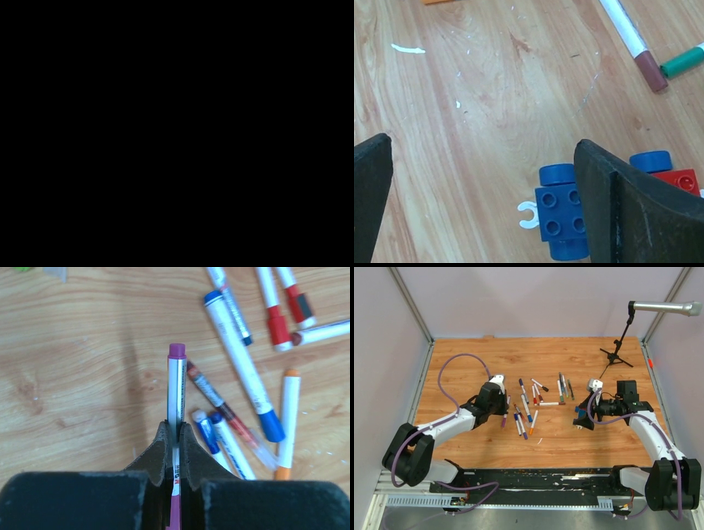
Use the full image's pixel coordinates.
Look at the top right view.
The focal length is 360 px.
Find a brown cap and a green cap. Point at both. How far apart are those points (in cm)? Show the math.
Brown cap: pixel (650, 69), depth ≈ 26.7 cm
Green cap: pixel (682, 62), depth ≈ 26.4 cm
Difference in the image plane ≈ 2.4 cm
Depth difference = 26.7 - 26.4 = 0.3 cm
Total distance = sqrt(difference in the image plane^2 + depth difference^2) = sqrt(2.4^2 + 0.3^2) = 2.4 cm
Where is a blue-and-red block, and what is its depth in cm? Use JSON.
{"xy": [561, 209], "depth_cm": 21.6}
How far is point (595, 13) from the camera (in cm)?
29.6
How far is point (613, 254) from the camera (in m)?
0.098
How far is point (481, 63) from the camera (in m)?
0.303
